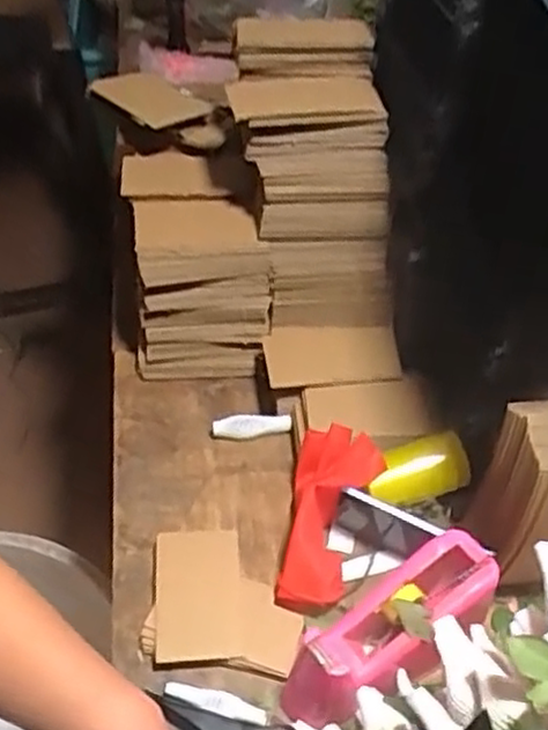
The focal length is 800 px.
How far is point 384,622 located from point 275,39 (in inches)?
24.63

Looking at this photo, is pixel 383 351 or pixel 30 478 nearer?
pixel 383 351

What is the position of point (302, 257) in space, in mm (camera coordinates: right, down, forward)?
(33, -111, 901)

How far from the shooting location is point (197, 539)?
0.775 metres

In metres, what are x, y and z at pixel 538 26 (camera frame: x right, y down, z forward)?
(0.189, -0.235, 0.608)

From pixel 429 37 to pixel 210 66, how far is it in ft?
1.773

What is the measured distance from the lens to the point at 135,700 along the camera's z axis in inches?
18.87

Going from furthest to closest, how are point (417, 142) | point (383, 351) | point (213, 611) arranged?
point (383, 351)
point (417, 142)
point (213, 611)

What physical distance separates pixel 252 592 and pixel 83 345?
1.427 m

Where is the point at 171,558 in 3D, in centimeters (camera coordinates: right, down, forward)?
(-10.2, 19.3, 77.7)

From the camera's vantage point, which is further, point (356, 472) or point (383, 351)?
point (383, 351)

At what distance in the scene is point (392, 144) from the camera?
886 mm

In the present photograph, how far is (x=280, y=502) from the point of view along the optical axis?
829 mm

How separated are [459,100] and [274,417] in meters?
0.359

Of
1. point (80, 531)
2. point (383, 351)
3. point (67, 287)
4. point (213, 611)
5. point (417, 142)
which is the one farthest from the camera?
point (67, 287)

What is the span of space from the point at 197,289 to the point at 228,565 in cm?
31.1

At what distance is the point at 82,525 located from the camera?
1.960 m

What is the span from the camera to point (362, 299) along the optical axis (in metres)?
0.925

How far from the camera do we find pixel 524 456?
0.636m

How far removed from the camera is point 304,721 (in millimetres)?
637

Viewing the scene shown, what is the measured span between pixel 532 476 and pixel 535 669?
0.207 metres

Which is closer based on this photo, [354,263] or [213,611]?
[213,611]

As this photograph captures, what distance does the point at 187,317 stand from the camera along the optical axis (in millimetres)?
923
